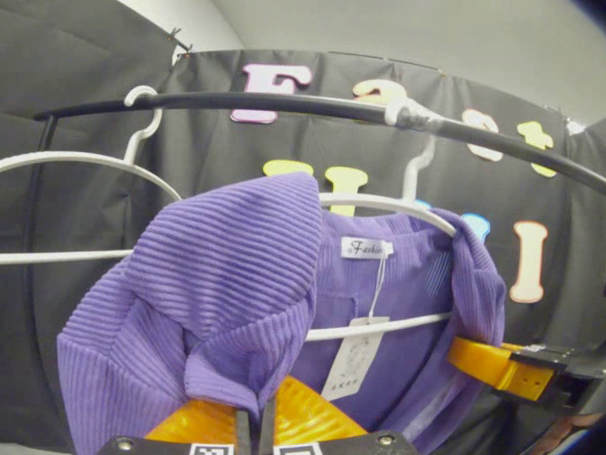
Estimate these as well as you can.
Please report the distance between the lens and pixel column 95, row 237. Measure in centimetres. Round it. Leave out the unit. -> 82
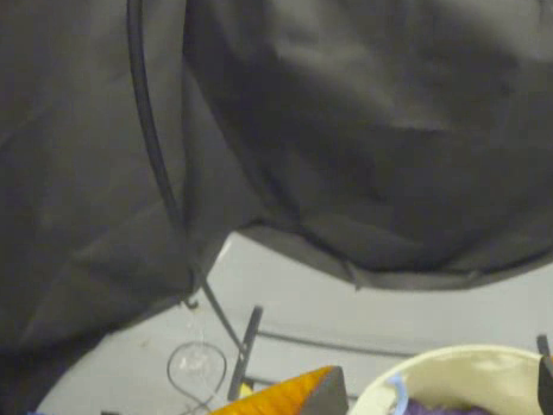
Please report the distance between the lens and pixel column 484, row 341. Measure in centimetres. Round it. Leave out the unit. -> 92
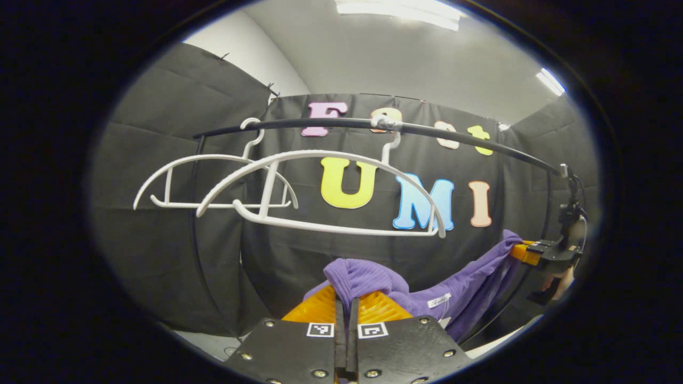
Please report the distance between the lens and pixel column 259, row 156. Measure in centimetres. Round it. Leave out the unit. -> 102
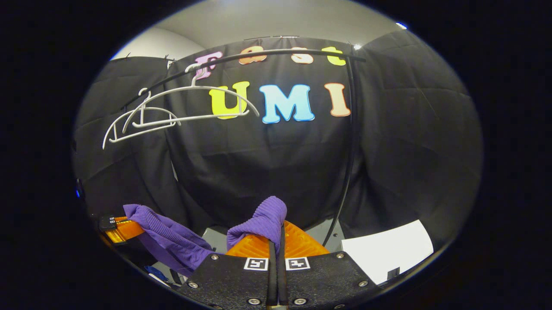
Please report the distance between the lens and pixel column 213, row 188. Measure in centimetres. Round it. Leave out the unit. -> 97
